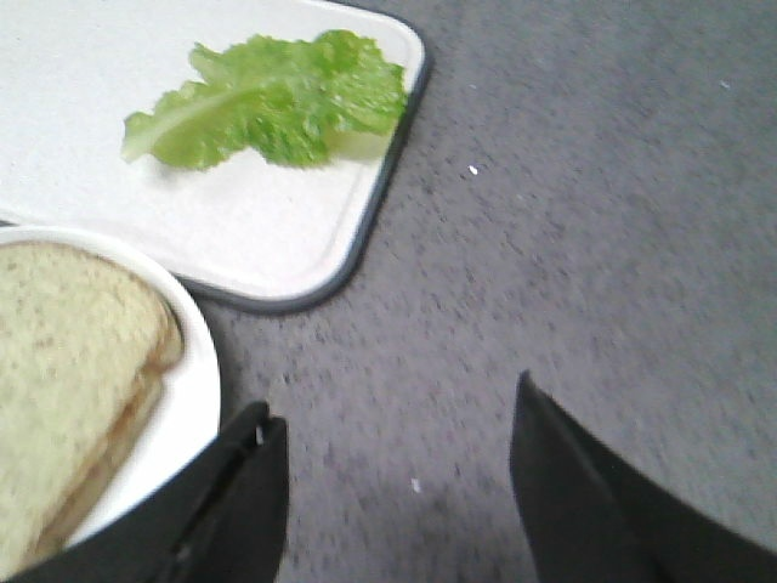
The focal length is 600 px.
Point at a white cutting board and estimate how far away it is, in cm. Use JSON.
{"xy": [255, 230], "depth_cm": 30.8}
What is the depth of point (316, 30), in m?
0.408
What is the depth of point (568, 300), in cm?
30.8
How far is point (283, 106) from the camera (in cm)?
33.8
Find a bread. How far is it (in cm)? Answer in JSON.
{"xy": [90, 339], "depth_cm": 24.1}
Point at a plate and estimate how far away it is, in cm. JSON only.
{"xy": [182, 425], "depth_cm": 24.4}
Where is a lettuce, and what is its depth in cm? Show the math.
Position in the image: (273, 96)
Edge pixels: (153, 109), (405, 92)
Apparent size = sqrt((405 - 153)^2 + (109 - 92)^2) = 253 px
Physical size ≈ 13.9 cm
Distance from the camera = focal length * physical size / apparent size = 600 * 13.9 / 253 = 33.0 cm
